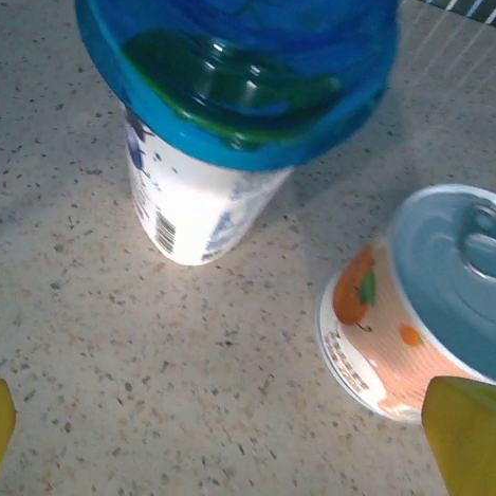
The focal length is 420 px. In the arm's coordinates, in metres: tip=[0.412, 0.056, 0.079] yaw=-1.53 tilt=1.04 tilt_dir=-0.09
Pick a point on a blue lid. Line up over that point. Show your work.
Blue lid: at (219, 125)
Spot straight below the gripper: (177, 440)
Offset right in the image ≈ -0.005 m (as if seen from straight overhead; perspective puts the point's pixel right of the landing spot)
Offset up in the image ≈ 0.051 m
Image right, in the arm's axes = (cos(yaw), sin(yaw)) = (cos(-1.53), sin(-1.53)) = (0.041, -0.999)
Image up, in the arm's axes = (-sin(yaw), cos(yaw)) = (0.999, 0.041)
Move = offset right × image right + offset up × image up = -0.005 × (0.041, -0.999) + 0.051 × (0.999, 0.041) = (0.051, 0.007) m
Goal = tip + move = (0.412, 0.056) + (0.051, 0.007) = (0.463, 0.063) m
Length of the move = √(0.051² + 0.007²) = 0.051 m
Lined up already (within 0.02 m)? 0.051 ≥ 0.02, so no
